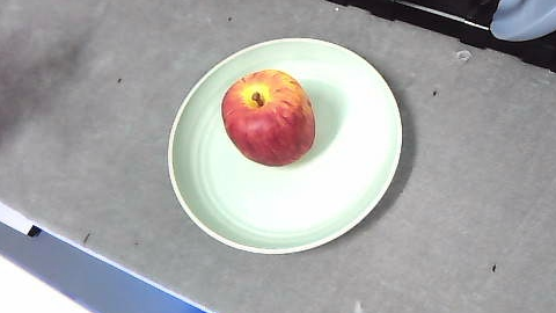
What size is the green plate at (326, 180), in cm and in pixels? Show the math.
Physical span ≈ 20.1 cm
Edge pixels: (177, 200), (392, 92)
Apparent span = √((392 − 177)² + (200 − 92)²) = 241 px
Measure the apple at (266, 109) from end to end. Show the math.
Physical span ≈ 7.5 cm
Edge pixels: (258, 70), (279, 164)
Apparent span = √((279 − 258)² + (164 − 70)²) = 96 px
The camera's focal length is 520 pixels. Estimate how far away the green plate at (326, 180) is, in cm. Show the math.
Depth = focal length × physical span ÷ apparent span = 520 × 20.1 ÷ 241 = 43.4 cm
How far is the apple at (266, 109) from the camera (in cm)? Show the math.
Depth = focal length × physical span ÷ apparent span = 520 × 7.5 ÷ 96 = 40.6 cm
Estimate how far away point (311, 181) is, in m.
0.445
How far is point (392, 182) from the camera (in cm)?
44.4
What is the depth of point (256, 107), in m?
0.399
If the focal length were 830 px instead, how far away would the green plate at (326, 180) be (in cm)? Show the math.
Depth = focal length × physical span ÷ apparent span = 830 × 20.1 ÷ 241 = 69.2 cm
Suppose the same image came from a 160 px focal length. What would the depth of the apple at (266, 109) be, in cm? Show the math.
Depth = focal length × physical span ÷ apparent span = 160 × 7.5 ÷ 96 = 12.5 cm
